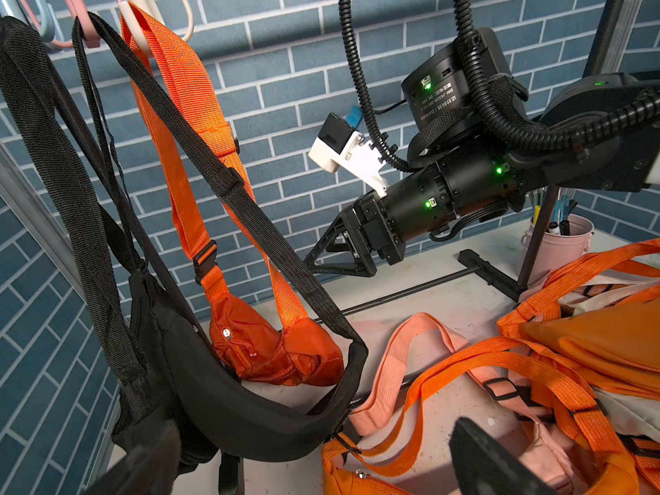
**Question:** Along the gripper's forward direction, how far do the fingertips have left to the black strap near (8, 45)?
(A) 6.5 inches
(B) 3.5 inches
**Answer:** (A)

**Question:** Is the black strap near (8, 45) left or right of the robot hand?
(A) right
(B) left
**Answer:** (B)

**Question:** If I want the jaws centered on the black strap near (8, 45) vertically in the wrist view, how far up or down do I go?
(A) up: 5.0 inches
(B) down: 5.0 inches
**Answer:** (A)

